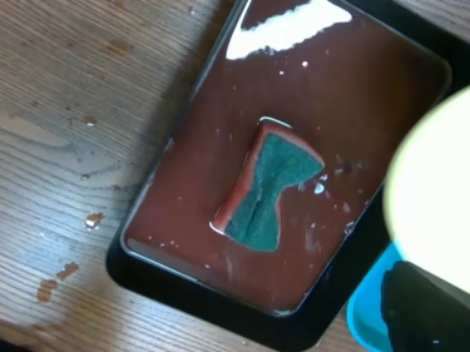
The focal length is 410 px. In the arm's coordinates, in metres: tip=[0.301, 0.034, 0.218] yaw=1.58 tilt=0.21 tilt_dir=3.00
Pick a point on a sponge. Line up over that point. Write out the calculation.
Sponge: pixel (283, 163)
Going straight down, the gripper lands at: (177, 106)
Gap right in the picture ≈ 0.079 m
Gap up in the picture ≈ -0.038 m
Picture right, in the arm's axes = (cos(yaw), sin(yaw)) = (cos(1.58), sin(1.58)) = (-0.009, 1.000)
Picture up, in the arm's axes = (-sin(yaw), cos(yaw)) = (-1.000, -0.009)
Move = gap right × picture right + gap up × picture up = 0.079 × (-0.009, 1.000) + (-0.038) × (-1.000, -0.009) = (0.037, 0.079) m
Target = tip + move = (0.301, 0.034) + (0.037, 0.079) = (0.338, 0.113) m
Length of the move = √(0.037² + 0.079²) = 0.087 m
Lined up before the move (within 0.02 m)? 0.087 ≥ 0.02, so no
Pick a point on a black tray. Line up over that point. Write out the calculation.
Black tray: pixel (290, 333)
Going straight down, the gripper lands at: (177, 106)
Gap right in the picture ≈ 0.098 m
Gap up in the picture ≈ -0.196 m
Picture right, in the arm's axes = (cos(yaw), sin(yaw)) = (cos(1.58), sin(1.58)) = (-0.009, 1.000)
Picture up, in the arm's axes = (-sin(yaw), cos(yaw)) = (-1.000, -0.009)
Move = gap right × picture right + gap up × picture up = 0.098 × (-0.009, 1.000) + (-0.196) × (-1.000, -0.009) = (0.195, 0.100) m
Target = tip + move = (0.301, 0.034) + (0.195, 0.100) = (0.496, 0.134) m
Length of the move = √(0.195² + 0.100²) = 0.219 m
Lined up before the move (within 0.02 m)? 0.219 ≥ 0.02, so no
